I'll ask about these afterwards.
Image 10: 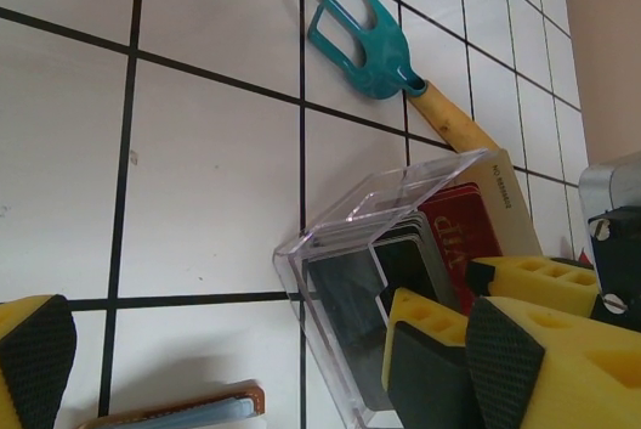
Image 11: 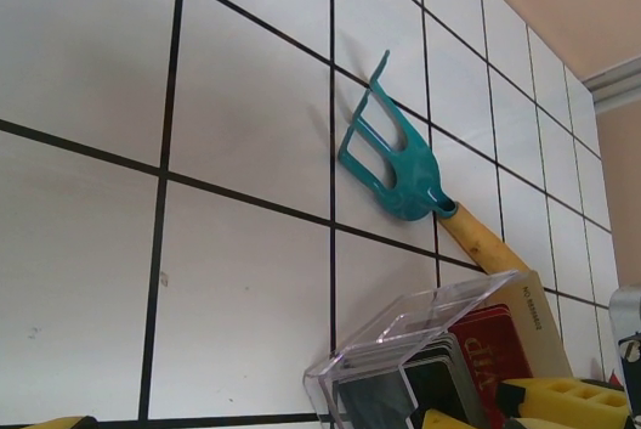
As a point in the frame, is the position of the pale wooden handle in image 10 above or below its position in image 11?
above
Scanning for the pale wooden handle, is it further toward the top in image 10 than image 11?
yes
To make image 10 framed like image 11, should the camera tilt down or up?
up
